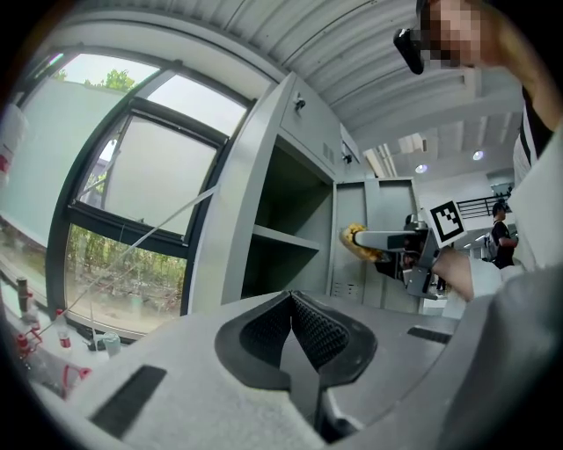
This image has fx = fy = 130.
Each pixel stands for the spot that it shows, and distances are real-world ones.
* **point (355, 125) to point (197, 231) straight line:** 2.167 meters.
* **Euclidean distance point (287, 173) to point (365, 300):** 0.433 meters.
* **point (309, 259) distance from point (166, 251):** 0.766 meters.
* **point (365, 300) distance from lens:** 0.278 meters.
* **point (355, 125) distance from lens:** 1.429 meters.
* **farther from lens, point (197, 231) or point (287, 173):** Point (197, 231).
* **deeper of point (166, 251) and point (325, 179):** Point (166, 251).
